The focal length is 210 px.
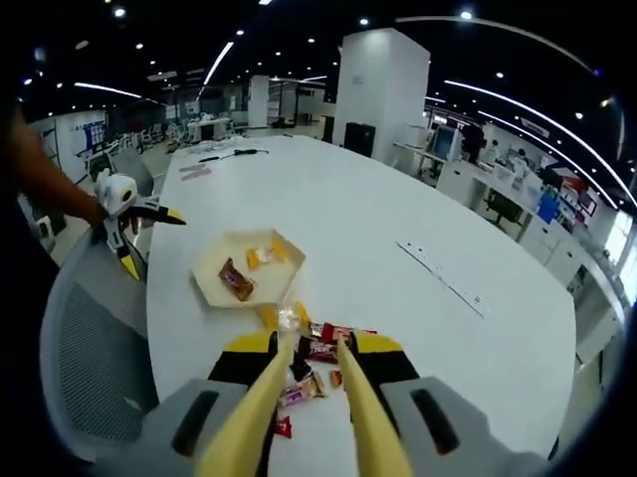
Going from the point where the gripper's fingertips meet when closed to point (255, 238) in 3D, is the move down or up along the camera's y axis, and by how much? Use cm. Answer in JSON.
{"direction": "up", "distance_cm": 6.1}

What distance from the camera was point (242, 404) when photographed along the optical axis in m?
0.05

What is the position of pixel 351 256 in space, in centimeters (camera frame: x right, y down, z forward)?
(8.1, 3.4, 45.6)

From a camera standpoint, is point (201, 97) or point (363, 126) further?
point (201, 97)

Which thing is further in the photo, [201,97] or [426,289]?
[201,97]

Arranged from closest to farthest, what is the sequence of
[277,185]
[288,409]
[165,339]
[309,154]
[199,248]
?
[288,409] < [165,339] < [199,248] < [277,185] < [309,154]

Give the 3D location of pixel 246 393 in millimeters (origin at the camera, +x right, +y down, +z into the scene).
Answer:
(-23, 50, 54)

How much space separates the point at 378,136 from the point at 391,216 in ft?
8.10

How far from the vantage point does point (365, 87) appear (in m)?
2.39

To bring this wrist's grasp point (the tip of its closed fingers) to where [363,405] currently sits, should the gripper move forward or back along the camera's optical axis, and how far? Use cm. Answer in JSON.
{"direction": "back", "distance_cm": 7.7}

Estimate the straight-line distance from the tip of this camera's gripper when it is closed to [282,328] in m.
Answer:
0.18

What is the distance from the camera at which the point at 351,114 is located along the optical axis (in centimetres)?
277.0

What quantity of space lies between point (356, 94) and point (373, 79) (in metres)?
0.40

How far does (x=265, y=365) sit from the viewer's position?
0.07 m

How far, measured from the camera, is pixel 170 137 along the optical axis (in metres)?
4.54

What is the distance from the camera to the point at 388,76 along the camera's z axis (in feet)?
6.72

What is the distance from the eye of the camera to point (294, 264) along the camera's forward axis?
406mm

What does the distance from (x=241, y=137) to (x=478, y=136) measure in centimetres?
417.9

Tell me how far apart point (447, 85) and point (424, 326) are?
21.582 feet

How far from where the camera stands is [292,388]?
211 mm

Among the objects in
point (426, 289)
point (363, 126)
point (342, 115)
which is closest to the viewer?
point (426, 289)

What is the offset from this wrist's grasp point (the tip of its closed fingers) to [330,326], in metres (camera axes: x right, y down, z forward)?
(0.013, 0.074, 0.174)

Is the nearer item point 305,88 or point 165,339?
point 165,339

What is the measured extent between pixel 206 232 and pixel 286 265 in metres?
0.24

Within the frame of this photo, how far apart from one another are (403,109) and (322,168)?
2.55 metres

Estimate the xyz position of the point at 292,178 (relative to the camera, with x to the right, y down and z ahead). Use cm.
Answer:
(-9.2, -25.6, 82.0)

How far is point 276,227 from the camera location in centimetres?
52.5
